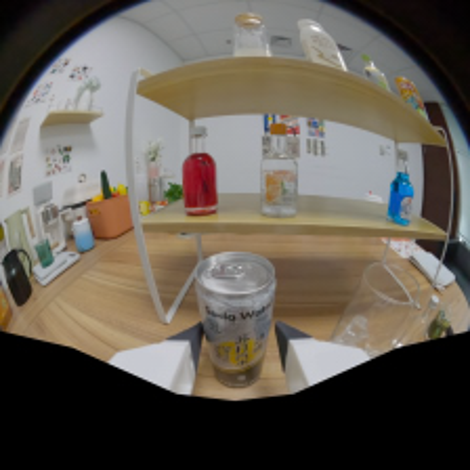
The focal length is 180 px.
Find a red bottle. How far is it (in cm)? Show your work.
Pixel: (200, 173)
Edge pixels: (183, 171), (215, 171)
Size in the image = 215 - 183 = 32 px
Actual size ≈ 3.3 cm
Depth = focal length · actual size / size in the image = 180 · 3.3 / 32 = 18.6 cm
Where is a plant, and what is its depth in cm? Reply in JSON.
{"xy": [173, 194], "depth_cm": 130.5}
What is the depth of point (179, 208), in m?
0.239
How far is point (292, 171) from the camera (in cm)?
16.4
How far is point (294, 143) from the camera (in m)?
1.711
